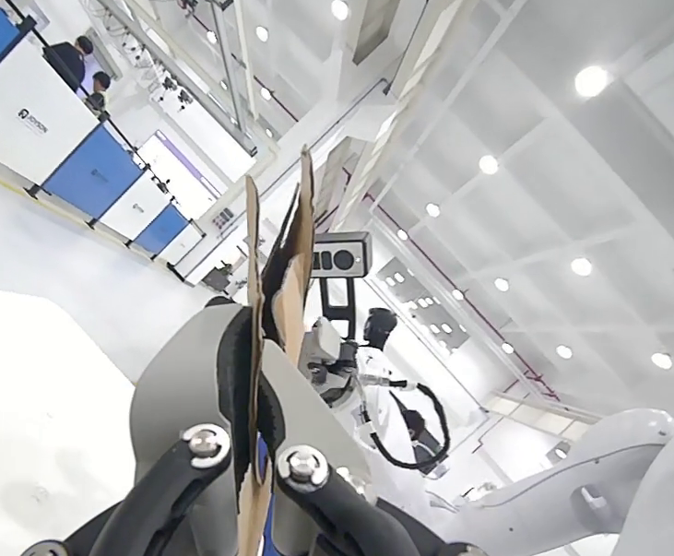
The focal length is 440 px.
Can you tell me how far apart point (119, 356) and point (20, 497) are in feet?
9.173

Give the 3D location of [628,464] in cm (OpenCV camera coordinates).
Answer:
(31.6, 20.0, 49.8)

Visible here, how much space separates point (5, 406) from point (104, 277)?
402.1cm

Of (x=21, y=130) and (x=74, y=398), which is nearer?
(x=74, y=398)

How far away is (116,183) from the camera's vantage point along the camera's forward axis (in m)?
5.029

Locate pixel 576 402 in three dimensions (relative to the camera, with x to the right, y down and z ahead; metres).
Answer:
(3.844, 2.008, 7.536)

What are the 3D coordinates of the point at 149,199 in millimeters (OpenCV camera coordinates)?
(-2444, -1060, 5695)

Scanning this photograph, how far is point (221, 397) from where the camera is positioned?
101 mm

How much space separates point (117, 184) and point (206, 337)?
18.608 ft

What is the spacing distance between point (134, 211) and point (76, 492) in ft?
18.994

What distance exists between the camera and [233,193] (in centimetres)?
695.7

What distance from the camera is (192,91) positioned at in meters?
6.602

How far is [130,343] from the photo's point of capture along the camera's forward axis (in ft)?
10.518

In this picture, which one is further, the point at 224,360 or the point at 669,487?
the point at 669,487

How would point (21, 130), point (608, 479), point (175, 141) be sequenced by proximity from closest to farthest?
point (608, 479)
point (21, 130)
point (175, 141)

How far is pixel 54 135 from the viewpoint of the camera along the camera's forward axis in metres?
3.887

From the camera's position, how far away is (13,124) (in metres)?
3.422

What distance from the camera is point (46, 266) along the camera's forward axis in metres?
2.936

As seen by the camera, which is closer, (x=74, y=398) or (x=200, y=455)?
(x=200, y=455)

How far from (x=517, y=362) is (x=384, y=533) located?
8.540 metres

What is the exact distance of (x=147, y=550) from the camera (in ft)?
0.203

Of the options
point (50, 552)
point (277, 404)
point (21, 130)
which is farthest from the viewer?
point (21, 130)

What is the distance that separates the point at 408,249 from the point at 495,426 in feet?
10.824
